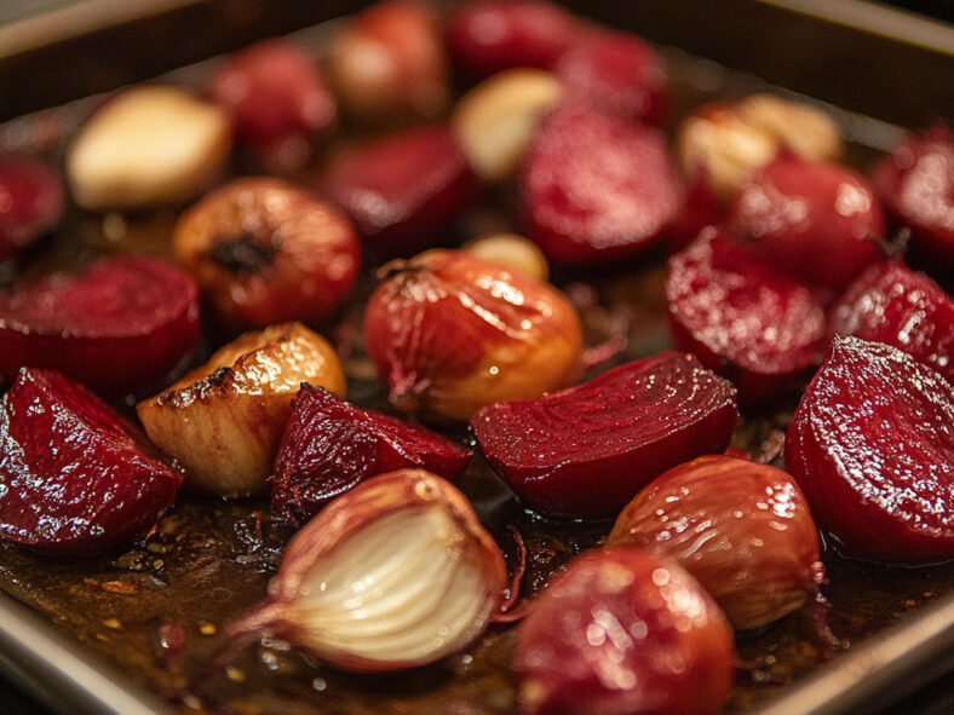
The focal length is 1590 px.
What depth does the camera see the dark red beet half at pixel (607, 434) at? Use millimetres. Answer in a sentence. The distance from the camera to the dark red beet half at pixel (607, 434) is 351 millimetres.
